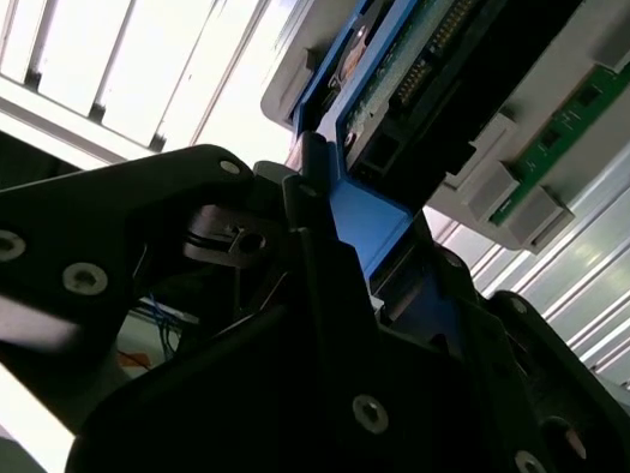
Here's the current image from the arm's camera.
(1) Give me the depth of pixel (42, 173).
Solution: Around 119.3cm.
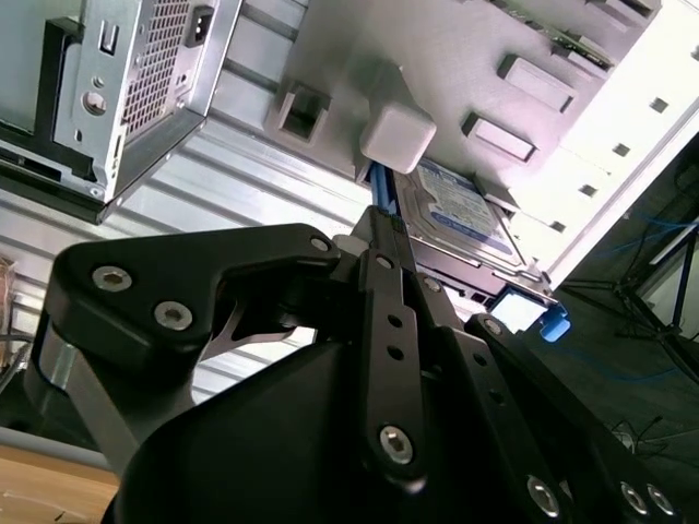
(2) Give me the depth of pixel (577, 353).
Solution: Around 157.8cm.
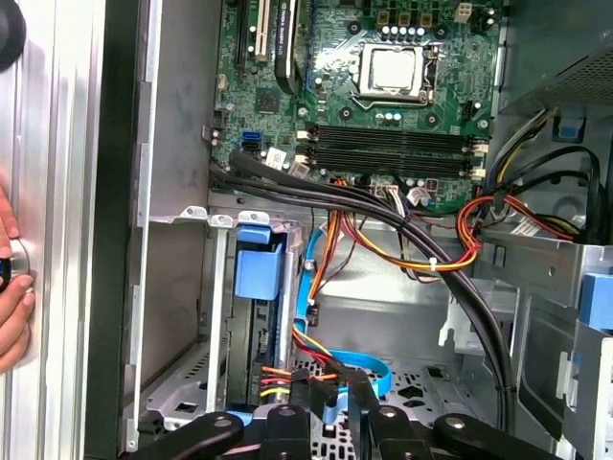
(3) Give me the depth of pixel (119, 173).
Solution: Around 19.5cm.
